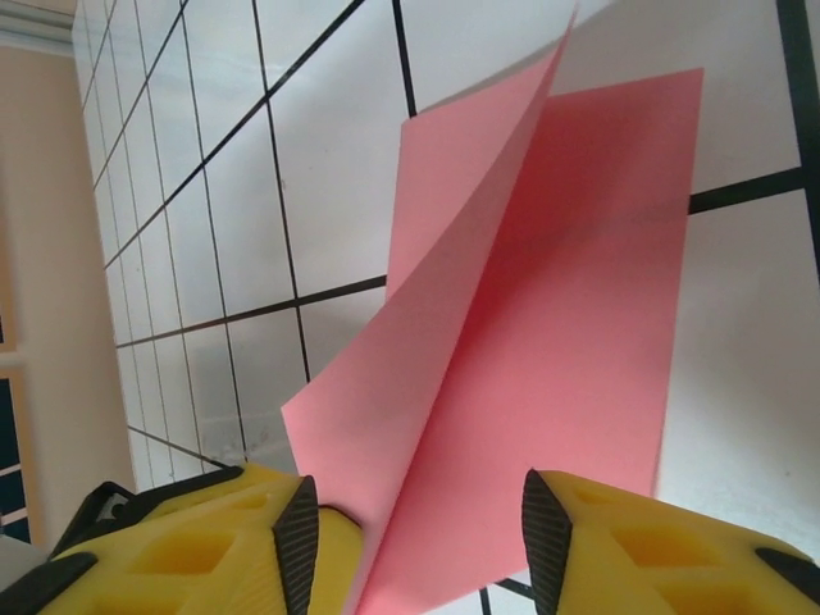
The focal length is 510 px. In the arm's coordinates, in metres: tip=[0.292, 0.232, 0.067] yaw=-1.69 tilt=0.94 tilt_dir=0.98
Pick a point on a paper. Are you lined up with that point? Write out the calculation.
Paper: pixel (514, 355)
Spot straight below the gripper: (587, 434)
Error right in the image ≈ -0.022 m
Error up in the image ≈ 0.017 m
Image right, in the arm's axes = (cos(yaw), sin(yaw)) = (cos(-1.69), sin(-1.69)) = (-0.119, -0.993)
Image up, in the arm's axes = (-sin(yaw), cos(yaw)) = (0.993, -0.119)
Move = error right × image right + error up × image up = -0.022 × (-0.119, -0.993) + 0.017 × (0.993, -0.119) = (0.019, 0.020) m
New position = tip + move = (0.292, 0.232) + (0.019, 0.020) = (0.311, 0.252) m
Distance to move = √(0.019² + 0.020²) = 0.028 m
Lined up (within 0.02 m)? 0.028 ≥ 0.02, so no
